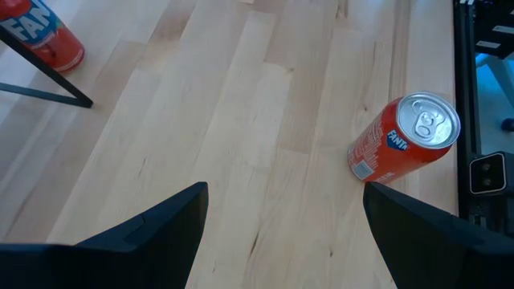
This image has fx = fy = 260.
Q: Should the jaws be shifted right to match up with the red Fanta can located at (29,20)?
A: No
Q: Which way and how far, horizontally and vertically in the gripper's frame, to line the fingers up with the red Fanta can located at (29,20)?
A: It's 0.285 m to the left and 0.093 m up.
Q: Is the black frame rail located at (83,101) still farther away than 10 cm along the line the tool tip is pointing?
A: Yes
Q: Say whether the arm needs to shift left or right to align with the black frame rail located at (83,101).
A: Left, judging by the image.
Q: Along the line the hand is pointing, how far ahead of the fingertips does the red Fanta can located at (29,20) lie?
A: Still 0.242 m.
